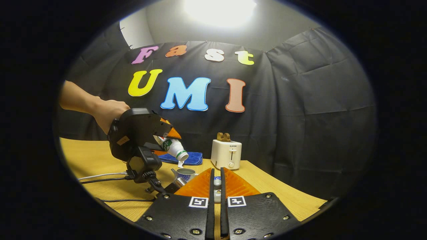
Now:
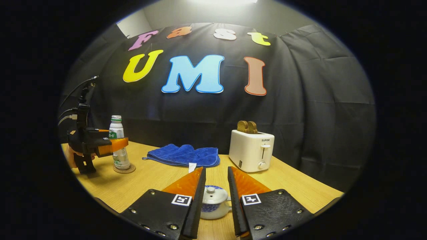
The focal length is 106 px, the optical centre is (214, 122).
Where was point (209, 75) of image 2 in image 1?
[197, 96]
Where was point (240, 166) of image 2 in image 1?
[216, 165]
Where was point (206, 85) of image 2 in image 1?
[195, 104]
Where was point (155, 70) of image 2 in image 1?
[156, 87]
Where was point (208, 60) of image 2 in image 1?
[197, 82]
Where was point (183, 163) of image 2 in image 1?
[175, 161]
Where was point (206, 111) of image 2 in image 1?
[194, 124]
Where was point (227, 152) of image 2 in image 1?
[210, 157]
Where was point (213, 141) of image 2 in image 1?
[198, 148]
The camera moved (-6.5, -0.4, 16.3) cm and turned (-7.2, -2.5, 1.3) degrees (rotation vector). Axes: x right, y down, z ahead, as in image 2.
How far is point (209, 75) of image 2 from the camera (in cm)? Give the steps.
Same point in image 1: (197, 96)
Lens distortion: too large to triangulate
Depth ≈ 54.7 cm
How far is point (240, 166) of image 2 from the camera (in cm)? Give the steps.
Same point in image 1: (216, 165)
Lens distortion: too large to triangulate
Depth ≈ 36.7 cm
